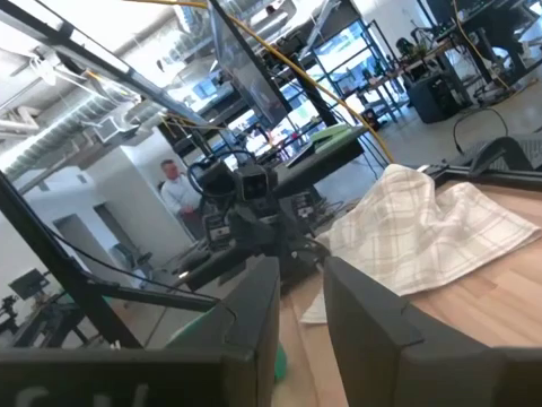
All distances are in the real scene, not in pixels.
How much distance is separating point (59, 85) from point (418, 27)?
431.8 centimetres

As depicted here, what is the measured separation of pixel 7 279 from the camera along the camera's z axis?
171.35 inches

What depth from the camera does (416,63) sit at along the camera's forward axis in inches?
184.93

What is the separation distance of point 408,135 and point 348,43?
156.1 cm

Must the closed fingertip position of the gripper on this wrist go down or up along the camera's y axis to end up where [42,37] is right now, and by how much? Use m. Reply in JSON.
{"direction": "up", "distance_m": 0.975}

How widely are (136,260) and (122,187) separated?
1.118 m

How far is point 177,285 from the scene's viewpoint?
1.121 metres

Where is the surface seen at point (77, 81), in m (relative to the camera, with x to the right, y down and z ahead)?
(-2.080, -1.305, 3.913)

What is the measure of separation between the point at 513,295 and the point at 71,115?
15.771 feet

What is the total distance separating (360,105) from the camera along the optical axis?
5.346 metres

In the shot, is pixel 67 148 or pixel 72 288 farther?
pixel 67 148

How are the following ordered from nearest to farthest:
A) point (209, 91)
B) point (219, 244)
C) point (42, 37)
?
point (219, 244) < point (42, 37) < point (209, 91)

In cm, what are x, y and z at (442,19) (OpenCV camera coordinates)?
(196.7, -210.5, 417.3)

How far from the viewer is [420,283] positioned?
0.456 metres

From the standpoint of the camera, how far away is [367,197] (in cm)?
68.1

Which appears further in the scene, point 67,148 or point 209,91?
point 209,91

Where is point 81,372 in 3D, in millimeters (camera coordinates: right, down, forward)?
(-18, 16, 34)

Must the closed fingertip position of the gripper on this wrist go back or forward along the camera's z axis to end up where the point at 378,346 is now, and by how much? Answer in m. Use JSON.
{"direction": "back", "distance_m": 0.040}

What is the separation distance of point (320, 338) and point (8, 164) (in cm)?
477.3

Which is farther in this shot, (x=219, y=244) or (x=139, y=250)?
(x=139, y=250)

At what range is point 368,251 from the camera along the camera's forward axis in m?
0.586

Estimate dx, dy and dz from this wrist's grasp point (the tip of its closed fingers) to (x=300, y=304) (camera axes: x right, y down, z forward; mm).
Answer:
(42, 157, 529)

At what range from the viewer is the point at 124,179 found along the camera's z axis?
5.487m

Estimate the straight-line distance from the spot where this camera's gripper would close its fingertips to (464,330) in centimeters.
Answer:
33.4

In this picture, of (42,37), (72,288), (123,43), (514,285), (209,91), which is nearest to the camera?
(514,285)

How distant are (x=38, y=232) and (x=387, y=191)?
2.125 ft

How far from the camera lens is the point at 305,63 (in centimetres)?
523.6
